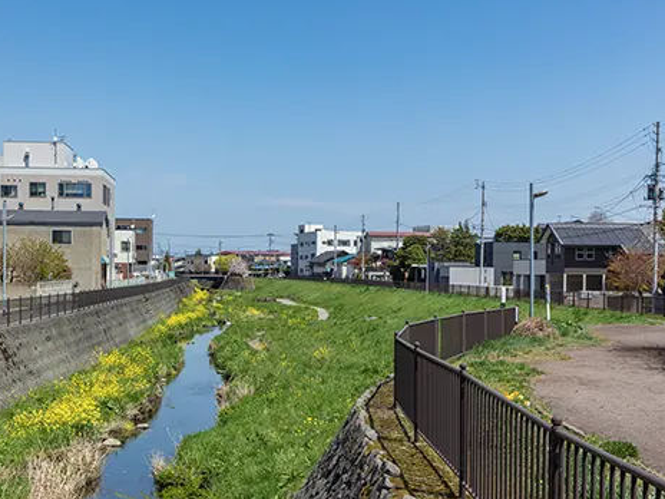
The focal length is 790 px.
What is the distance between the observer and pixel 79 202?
3077 inches

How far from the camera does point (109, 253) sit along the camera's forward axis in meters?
72.7

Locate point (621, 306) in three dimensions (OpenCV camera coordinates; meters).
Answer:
(13.48, 2.67, 37.50)

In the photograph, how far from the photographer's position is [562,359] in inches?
740

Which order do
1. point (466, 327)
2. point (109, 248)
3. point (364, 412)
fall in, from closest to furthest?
1. point (364, 412)
2. point (466, 327)
3. point (109, 248)

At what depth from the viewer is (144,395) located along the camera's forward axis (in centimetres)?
2340

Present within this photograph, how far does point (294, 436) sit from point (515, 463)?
938cm

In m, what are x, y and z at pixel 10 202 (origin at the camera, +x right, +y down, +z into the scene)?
(-32.14, -4.64, 78.67)

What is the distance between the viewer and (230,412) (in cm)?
1889

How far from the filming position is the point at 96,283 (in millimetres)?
66573

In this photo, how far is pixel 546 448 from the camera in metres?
4.82

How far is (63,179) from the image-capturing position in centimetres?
7870

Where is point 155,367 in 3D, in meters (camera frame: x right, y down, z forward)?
(-6.41, 4.29, 28.42)

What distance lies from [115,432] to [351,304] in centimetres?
4783

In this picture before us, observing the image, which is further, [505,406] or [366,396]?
[366,396]

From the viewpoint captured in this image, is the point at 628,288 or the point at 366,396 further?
the point at 628,288

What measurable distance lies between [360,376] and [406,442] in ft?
37.0

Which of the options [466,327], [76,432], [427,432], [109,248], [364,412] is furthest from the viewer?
[109,248]

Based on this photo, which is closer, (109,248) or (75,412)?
(75,412)

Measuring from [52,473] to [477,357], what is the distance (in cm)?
980

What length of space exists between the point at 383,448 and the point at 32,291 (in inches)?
1592

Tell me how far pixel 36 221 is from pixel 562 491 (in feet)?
217

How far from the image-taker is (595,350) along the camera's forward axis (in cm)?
2082
